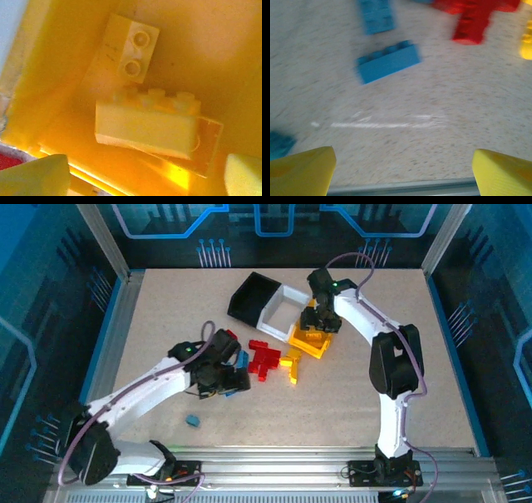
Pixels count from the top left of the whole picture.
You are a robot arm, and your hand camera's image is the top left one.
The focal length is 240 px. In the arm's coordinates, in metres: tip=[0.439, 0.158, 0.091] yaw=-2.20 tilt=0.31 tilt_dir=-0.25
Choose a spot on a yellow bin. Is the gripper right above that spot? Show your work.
Yellow bin: at (45, 50)
Spot straight below the gripper: (152, 137)
Error right in the picture ≈ -0.042 m
Error up in the picture ≈ 0.045 m
Picture right, in the arm's axes = (cos(yaw), sin(yaw)) = (cos(-2.20), sin(-2.20)) = (-0.589, -0.808)
Picture up, in the arm's axes = (-sin(yaw), cos(yaw)) = (0.808, -0.589)
Move = error right × picture right + error up × picture up = -0.042 × (-0.589, -0.808) + 0.045 × (0.808, -0.589) = (0.061, 0.007) m
New position = tip + move = (0.439, 0.158) + (0.061, 0.007) = (0.500, 0.165) m
Length of the move = √(0.061² + 0.007²) = 0.061 m
Lined up (within 0.02 m)? 0.061 ≥ 0.02, so no
